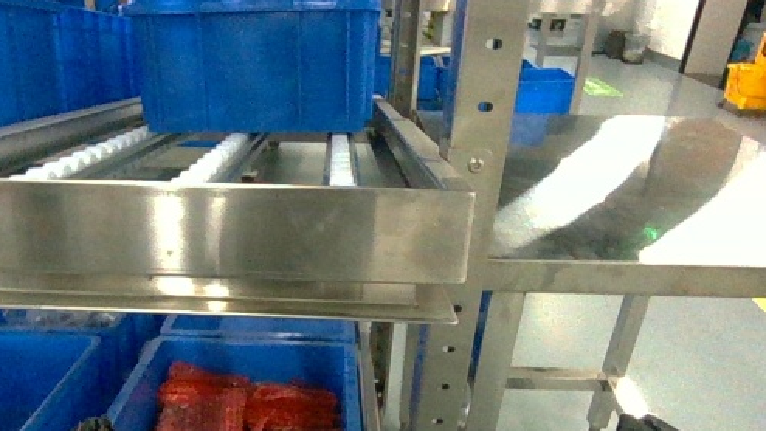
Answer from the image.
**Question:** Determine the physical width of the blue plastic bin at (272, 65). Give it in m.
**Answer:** 0.160 m

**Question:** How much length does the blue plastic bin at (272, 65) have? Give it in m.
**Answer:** 0.312 m

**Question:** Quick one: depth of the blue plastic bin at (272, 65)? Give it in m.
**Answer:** 0.842 m

